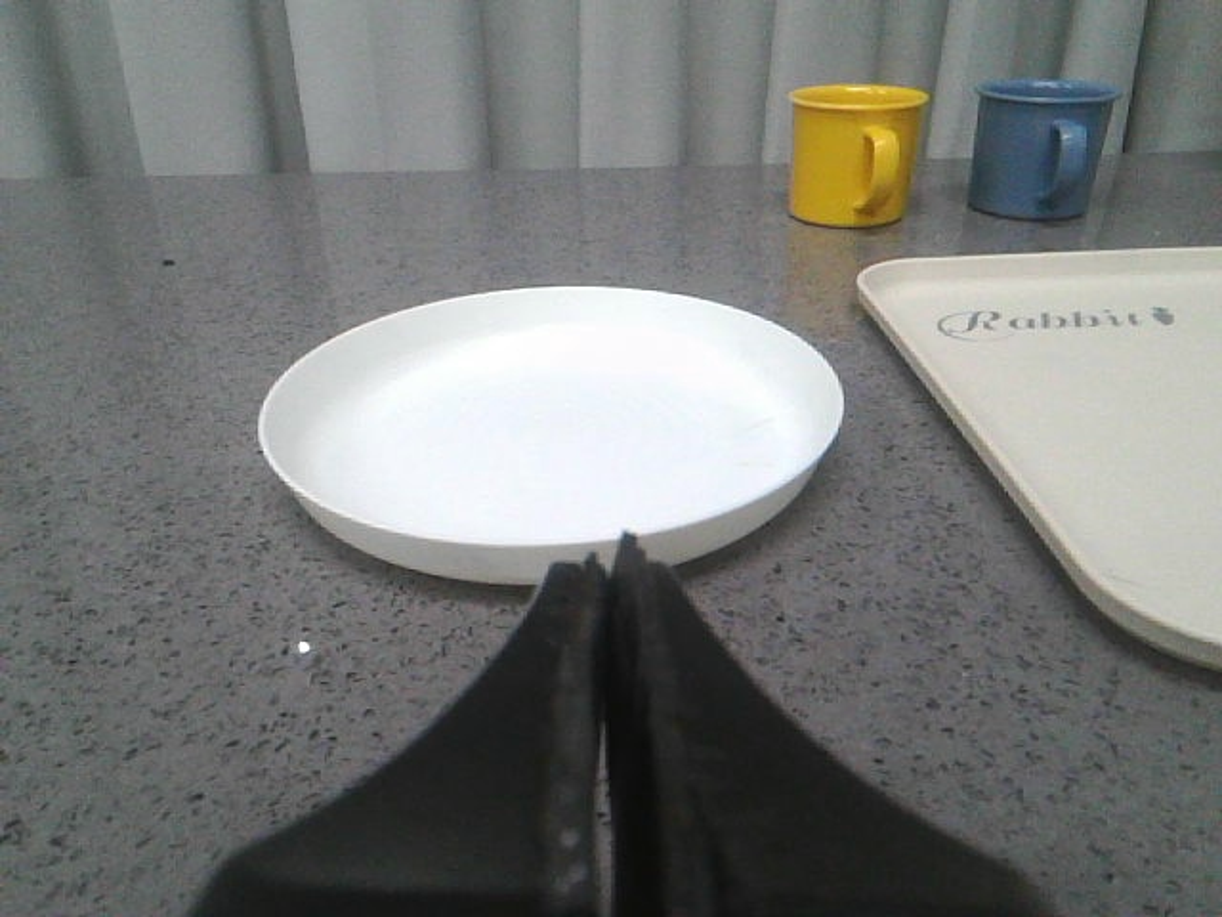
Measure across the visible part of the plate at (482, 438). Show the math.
Real size ≈ 17.6 cm
Edges: (274, 468), (840, 393)
Size in the image = √((840 − 274)² + (468 − 393)²) = 571 px
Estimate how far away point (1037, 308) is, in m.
0.415
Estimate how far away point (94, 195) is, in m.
0.647
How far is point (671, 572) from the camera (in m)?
0.110
